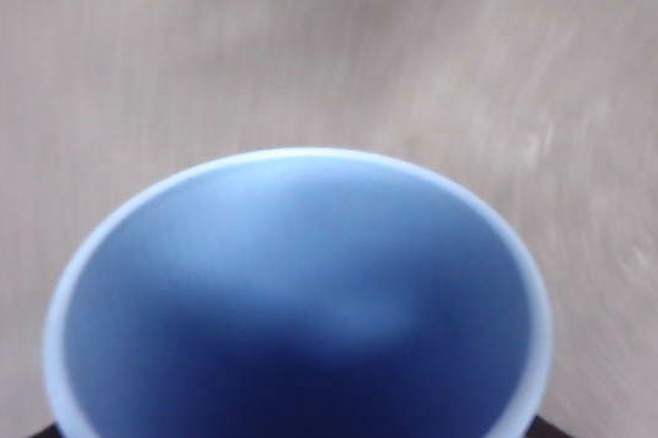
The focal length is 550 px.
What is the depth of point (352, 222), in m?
0.112
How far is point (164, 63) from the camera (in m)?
0.185
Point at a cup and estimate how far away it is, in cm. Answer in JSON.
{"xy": [298, 337], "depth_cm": 13.3}
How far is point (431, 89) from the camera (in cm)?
21.7
